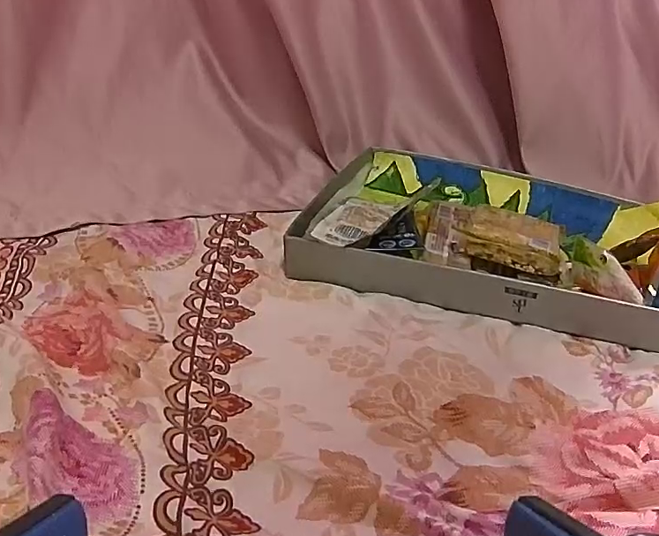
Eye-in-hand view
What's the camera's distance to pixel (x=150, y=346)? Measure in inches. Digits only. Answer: 15.9
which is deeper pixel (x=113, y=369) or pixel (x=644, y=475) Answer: pixel (x=113, y=369)
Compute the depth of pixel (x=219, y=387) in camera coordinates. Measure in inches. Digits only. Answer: 14.8
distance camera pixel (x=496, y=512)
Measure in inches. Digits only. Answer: 11.7
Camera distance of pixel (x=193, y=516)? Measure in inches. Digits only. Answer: 10.9
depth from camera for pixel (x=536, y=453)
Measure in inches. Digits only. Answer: 13.3
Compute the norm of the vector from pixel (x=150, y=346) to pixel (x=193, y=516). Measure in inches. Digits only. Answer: 5.9
